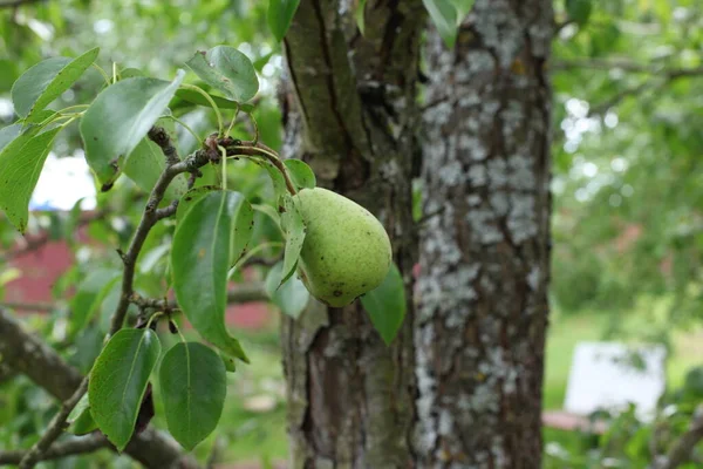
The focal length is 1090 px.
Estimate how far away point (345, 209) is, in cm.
58.2
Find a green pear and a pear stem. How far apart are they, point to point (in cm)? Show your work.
Green pear: pixel (340, 247), depth ≈ 56.9 cm
Pear stem: pixel (268, 156), depth ≈ 56.5 cm
Offset in the image plane ≈ 6.0 cm
Depth offset = 56.9 − 56.5 = 0.4 cm
Straight-line distance = √(offset in the image plane² + depth offset²) = √(6.0² + 0.4²) = 6.0 cm
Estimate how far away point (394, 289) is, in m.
0.74
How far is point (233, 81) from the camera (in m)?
0.58
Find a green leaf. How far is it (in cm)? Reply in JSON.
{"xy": [206, 266], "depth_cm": 49.3}
